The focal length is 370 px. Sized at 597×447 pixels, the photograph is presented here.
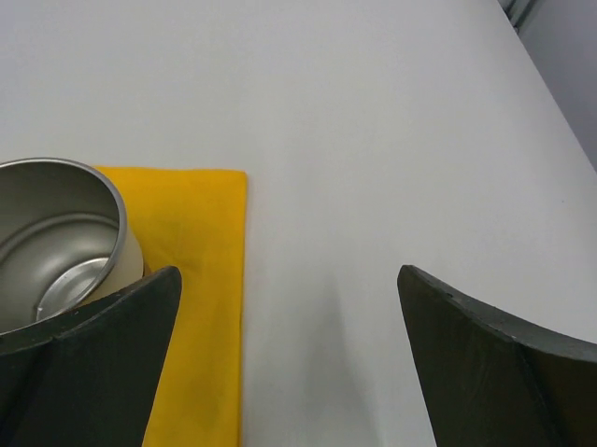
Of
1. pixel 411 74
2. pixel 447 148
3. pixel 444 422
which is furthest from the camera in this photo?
pixel 411 74

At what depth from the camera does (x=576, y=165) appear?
0.306 metres

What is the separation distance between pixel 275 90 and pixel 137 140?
4.80 inches

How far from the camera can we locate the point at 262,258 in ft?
0.760

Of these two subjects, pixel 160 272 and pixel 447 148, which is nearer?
pixel 160 272

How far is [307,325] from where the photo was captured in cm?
21.3

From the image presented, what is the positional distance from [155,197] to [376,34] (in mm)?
286

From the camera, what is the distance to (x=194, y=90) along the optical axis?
309mm

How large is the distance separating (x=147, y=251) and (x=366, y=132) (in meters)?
0.192

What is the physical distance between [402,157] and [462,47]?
189mm

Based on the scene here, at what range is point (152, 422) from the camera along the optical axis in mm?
178

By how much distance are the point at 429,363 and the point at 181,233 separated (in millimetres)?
170

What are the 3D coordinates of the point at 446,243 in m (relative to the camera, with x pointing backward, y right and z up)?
(-0.251, 0.102, -0.014)

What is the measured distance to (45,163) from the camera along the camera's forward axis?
0.494ft

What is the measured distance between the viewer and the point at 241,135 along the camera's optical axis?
0.938ft

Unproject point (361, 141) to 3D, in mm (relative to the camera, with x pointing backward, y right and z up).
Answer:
(-295, 50, 66)

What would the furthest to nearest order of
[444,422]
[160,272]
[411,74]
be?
[411,74] > [160,272] > [444,422]

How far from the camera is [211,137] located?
0.927 ft

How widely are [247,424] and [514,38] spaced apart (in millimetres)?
463

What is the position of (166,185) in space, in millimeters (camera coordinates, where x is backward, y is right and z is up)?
(-254, -92, 27)

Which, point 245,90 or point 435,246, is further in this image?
point 245,90

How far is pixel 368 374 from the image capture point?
20.1cm

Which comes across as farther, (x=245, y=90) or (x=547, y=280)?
(x=245, y=90)
